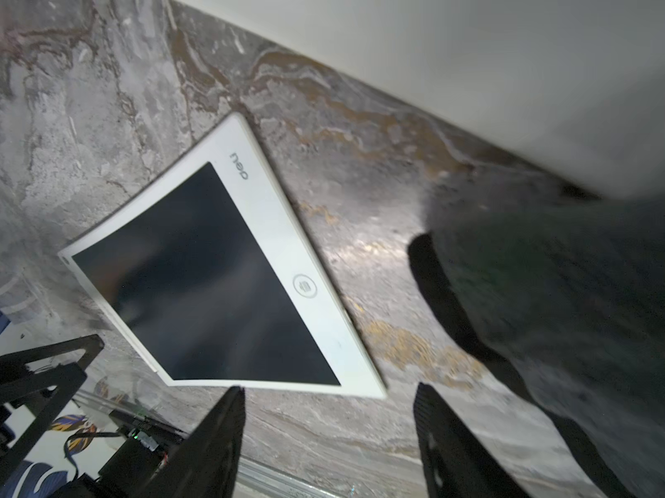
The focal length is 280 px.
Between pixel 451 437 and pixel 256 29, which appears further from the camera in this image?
pixel 256 29

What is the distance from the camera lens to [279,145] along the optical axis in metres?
0.115

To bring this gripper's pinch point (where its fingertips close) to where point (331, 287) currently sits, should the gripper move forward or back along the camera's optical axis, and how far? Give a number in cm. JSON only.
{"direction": "forward", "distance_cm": 4.6}

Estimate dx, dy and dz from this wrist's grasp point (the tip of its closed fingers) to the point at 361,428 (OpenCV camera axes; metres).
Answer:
(0.018, 0.066, 0.098)

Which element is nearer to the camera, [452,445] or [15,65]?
[452,445]

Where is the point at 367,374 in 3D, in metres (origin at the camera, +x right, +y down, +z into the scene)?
(0.020, 0.068, 0.161)

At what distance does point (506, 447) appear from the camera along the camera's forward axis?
0.148 m

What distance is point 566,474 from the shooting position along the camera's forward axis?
0.140m

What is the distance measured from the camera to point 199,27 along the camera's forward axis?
10.5cm

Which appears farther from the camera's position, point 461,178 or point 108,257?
point 108,257

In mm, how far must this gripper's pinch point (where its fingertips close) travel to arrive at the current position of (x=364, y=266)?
54

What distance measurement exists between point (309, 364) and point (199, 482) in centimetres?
11.6

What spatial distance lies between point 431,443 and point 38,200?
30.2cm

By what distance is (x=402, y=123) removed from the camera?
3.66 inches

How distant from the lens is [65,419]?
0.589m

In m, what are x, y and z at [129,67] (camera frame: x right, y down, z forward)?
(-0.092, -0.077, 0.126)

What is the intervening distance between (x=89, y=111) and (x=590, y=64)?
212 mm

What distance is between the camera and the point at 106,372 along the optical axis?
1.200 feet

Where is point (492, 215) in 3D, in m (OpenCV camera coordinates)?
(0.055, -0.011, 0.096)

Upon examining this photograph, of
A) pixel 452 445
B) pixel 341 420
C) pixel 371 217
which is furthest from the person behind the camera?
pixel 341 420

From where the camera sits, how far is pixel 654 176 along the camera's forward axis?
75mm

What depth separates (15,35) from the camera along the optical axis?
14.5 centimetres

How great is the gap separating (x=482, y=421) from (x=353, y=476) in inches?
5.57

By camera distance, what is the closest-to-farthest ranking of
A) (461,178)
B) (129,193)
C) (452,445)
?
(452,445) < (461,178) < (129,193)

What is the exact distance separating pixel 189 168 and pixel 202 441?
0.377ft

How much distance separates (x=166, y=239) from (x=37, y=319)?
35.6cm

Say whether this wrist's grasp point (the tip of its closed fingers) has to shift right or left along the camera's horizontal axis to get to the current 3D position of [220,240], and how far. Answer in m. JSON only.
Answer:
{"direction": "left", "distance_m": 0.064}
